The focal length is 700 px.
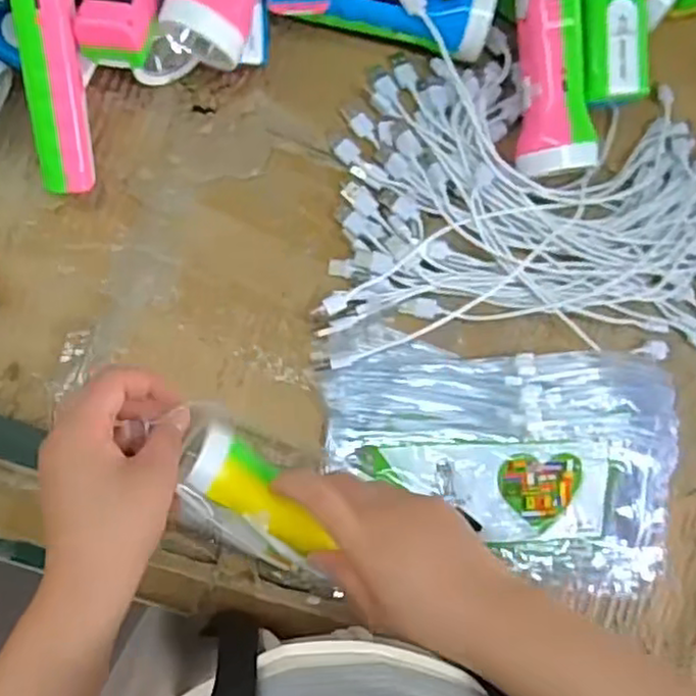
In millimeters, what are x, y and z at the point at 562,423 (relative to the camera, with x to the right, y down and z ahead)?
(149, 57, 507)

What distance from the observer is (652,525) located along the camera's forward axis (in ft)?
1.718

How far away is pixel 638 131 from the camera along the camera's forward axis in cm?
57.4

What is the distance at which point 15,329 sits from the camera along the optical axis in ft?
1.560

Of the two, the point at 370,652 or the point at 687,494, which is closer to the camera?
the point at 370,652

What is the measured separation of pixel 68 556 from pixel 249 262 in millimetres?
260

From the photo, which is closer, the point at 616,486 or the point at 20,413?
the point at 20,413

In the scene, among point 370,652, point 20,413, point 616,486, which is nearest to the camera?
point 370,652

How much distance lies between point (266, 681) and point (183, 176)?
0.349 metres

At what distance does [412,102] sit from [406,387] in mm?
206

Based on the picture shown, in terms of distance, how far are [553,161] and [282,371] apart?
234 mm

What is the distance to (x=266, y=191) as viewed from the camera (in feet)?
1.707

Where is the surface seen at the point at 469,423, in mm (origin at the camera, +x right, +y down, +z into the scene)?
(84, 57, 504)

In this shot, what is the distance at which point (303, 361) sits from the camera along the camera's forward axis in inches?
20.15

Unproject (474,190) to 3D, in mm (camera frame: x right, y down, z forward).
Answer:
(84, -104, 515)

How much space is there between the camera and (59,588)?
1.002 feet

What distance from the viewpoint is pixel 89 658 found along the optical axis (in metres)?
0.299

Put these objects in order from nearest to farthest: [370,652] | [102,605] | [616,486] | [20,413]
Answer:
[102,605]
[370,652]
[20,413]
[616,486]

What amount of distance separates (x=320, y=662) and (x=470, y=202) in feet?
1.069

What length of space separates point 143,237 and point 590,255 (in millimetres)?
317

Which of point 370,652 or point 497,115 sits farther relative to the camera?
point 497,115

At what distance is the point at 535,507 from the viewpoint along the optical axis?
503 mm

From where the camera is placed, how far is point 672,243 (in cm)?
53.4
